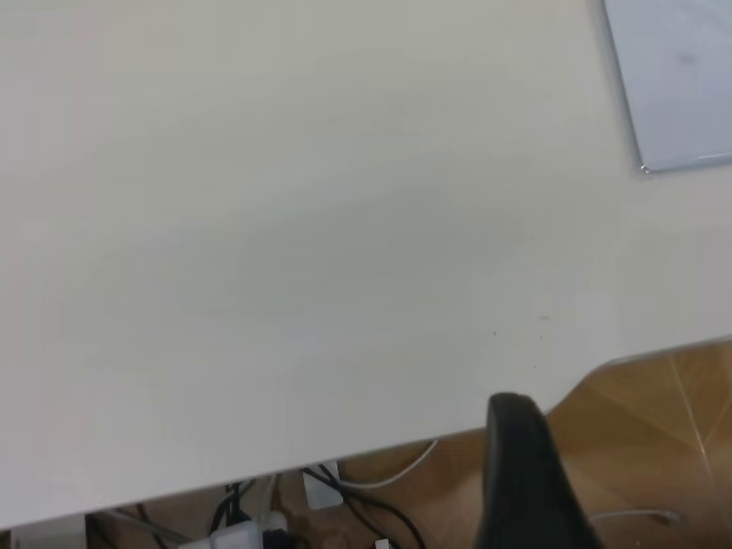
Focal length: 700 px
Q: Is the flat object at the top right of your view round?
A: No, the part of it in view has straight edges that meet at a corner.
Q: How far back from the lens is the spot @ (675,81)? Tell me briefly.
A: Maybe 50.0 cm.
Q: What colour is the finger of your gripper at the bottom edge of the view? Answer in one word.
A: Black
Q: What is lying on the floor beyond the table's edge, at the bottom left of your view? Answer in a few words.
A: Some cables
